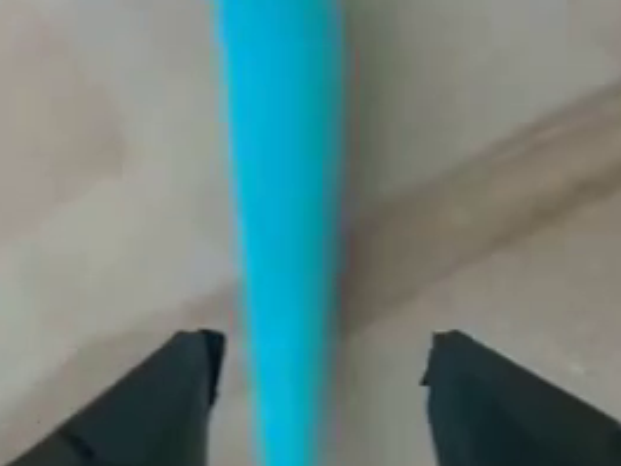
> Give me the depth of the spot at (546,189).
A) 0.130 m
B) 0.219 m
A
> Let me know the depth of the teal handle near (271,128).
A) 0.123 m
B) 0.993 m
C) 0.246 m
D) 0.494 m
A
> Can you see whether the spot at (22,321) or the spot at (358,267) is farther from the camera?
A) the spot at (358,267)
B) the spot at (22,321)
B
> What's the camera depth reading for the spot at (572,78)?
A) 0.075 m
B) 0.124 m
B
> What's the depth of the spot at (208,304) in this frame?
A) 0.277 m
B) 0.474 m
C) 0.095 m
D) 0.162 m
D
